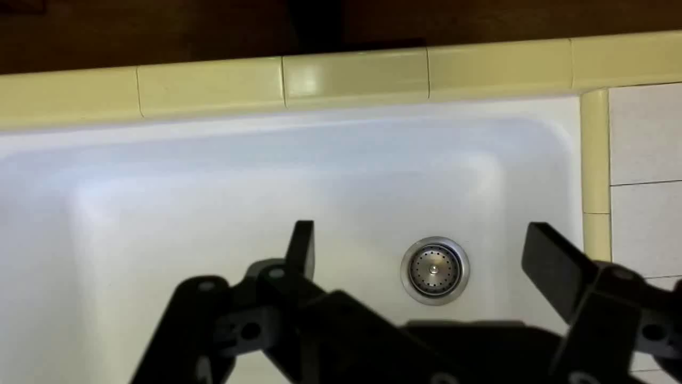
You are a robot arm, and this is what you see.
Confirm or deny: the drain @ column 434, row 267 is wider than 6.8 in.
No.
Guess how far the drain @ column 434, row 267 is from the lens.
0.628 m.
